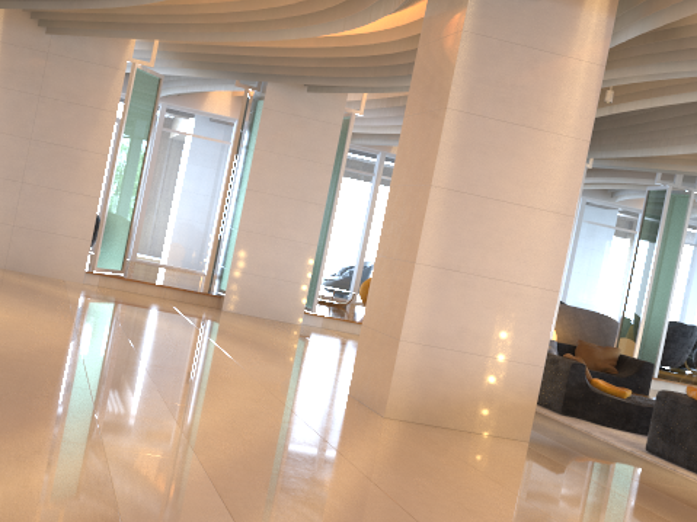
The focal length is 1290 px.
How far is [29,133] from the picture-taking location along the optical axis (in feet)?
62.4

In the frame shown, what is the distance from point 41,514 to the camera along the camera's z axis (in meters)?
4.97

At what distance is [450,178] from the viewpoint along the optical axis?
10220mm

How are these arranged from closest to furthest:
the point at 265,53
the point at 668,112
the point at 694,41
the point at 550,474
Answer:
the point at 550,474
the point at 694,41
the point at 668,112
the point at 265,53

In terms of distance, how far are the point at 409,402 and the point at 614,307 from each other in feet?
65.2

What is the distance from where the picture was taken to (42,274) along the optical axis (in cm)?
1916

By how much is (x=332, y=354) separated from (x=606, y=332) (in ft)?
31.4

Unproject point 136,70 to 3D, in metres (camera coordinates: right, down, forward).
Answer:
(-3.18, -2.85, 19.39)

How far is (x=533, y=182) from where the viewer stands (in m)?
10.4

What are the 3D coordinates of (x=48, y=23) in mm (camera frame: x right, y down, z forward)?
(-4338, -3433, 18764)

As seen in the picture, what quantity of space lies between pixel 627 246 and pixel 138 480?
2453cm

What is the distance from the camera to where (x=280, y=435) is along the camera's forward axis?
8.18 metres

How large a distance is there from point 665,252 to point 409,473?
598 inches

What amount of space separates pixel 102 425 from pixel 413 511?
6.18 feet

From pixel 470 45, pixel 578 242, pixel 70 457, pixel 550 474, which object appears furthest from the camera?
pixel 578 242

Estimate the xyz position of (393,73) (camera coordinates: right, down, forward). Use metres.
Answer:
(0.58, -2.42, 16.64)

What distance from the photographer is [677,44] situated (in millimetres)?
11900

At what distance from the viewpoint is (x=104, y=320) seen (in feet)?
45.4

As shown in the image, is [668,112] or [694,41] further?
[668,112]

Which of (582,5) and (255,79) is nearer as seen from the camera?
(582,5)

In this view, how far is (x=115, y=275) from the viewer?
19606 millimetres

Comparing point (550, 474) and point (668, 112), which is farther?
point (668, 112)

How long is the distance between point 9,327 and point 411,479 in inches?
199
